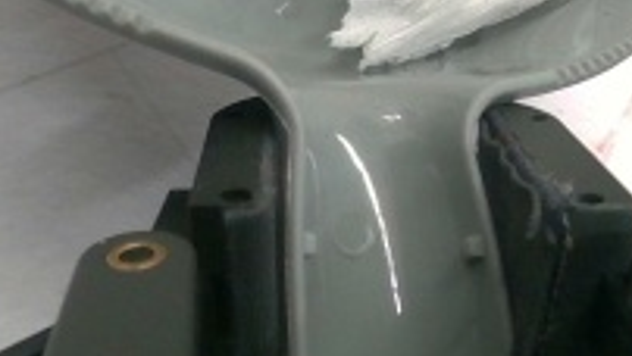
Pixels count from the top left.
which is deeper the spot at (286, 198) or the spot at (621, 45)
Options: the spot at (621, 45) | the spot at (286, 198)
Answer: the spot at (621, 45)
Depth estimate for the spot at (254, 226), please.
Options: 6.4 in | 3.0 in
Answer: 3.0 in
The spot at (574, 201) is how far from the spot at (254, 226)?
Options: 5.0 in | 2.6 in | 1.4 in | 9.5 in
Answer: 1.4 in
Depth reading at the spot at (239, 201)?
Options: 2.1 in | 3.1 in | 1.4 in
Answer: 3.1 in
